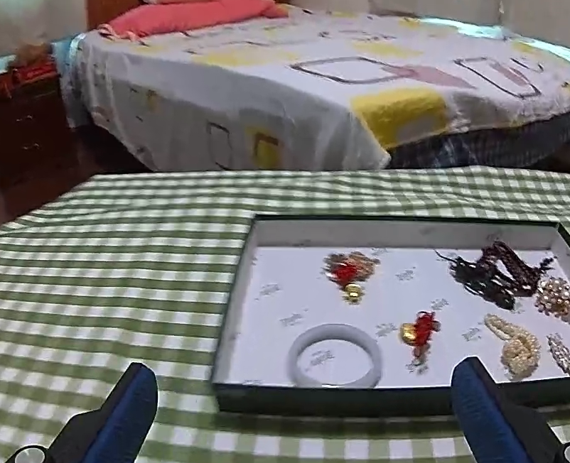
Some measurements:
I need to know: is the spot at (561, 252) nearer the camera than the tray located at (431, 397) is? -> No.
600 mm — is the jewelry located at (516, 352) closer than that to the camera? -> Yes.
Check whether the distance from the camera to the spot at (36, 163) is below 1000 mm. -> No.
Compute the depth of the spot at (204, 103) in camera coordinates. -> 978 mm.
